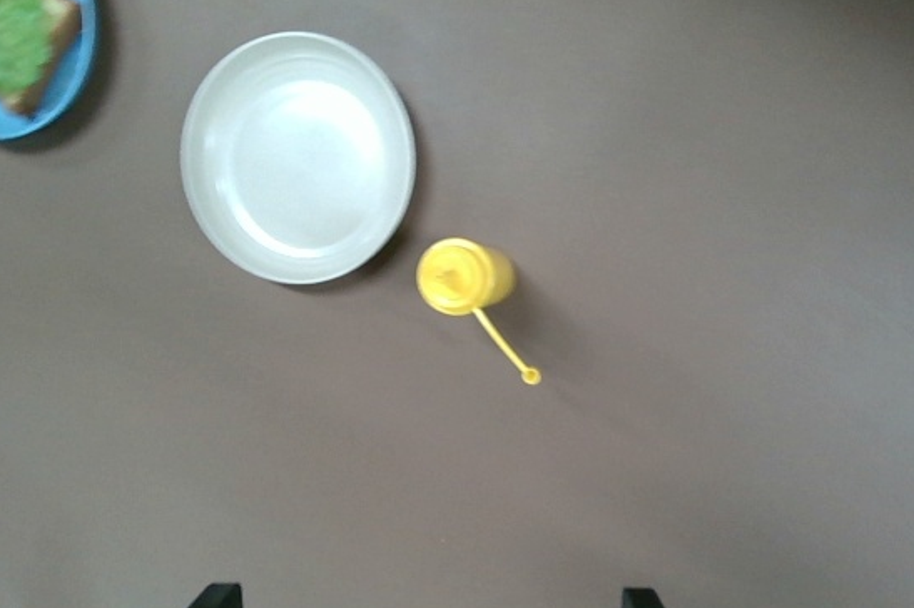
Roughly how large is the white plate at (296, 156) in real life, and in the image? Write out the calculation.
Physical size ≈ 19.9 cm
Opposite edges: (298, 32), (298, 283)
Size in pixels = 283 - 32 = 251 px
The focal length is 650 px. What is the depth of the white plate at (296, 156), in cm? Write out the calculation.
Distance from the camera = focal length × physical size / size in pixels = 650 × 19.9 / 251 = 51.5 cm
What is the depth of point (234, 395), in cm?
59.4
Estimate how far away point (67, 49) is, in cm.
55.2
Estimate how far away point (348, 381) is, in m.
0.57
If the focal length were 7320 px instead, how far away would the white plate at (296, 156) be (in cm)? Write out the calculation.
Distance from the camera = focal length × physical size / size in pixels = 7320 × 19.9 / 251 = 580.4 cm
